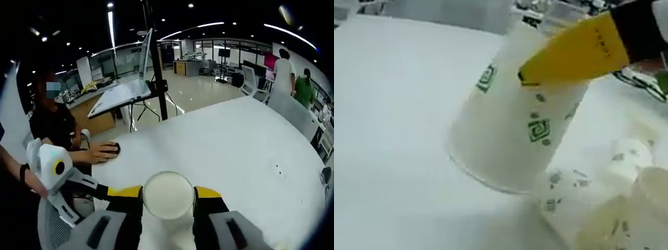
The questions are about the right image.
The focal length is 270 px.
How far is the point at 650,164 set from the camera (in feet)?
1.060

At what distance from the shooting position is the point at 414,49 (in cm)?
66.9

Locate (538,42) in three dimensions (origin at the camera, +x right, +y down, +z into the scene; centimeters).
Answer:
(1.8, -4.1, 13.2)

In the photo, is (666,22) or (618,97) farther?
(618,97)

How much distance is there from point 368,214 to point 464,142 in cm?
14.4

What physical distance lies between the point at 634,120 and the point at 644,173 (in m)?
0.191

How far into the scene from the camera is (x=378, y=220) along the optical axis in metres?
0.221

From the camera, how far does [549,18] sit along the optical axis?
9.535 feet

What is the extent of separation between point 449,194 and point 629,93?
0.784 m

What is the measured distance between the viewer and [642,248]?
0.637 ft

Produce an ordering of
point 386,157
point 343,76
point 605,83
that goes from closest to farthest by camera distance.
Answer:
point 386,157, point 343,76, point 605,83

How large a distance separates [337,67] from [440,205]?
401 millimetres

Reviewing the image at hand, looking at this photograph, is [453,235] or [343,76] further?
[343,76]

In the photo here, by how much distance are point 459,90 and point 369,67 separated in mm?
204

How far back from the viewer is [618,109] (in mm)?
663

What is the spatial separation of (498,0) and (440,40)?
44.4 cm

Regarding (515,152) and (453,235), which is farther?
(453,235)

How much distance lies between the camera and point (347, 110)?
358 millimetres

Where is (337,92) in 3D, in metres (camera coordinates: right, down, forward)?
(-0.277, -0.057, 0.393)

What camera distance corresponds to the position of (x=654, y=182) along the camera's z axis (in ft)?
0.746

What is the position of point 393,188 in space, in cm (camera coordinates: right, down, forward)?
(-11.2, 6.2, 26.0)

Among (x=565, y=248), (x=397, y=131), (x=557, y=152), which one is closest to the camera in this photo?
(x=565, y=248)

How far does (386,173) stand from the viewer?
10.85 inches
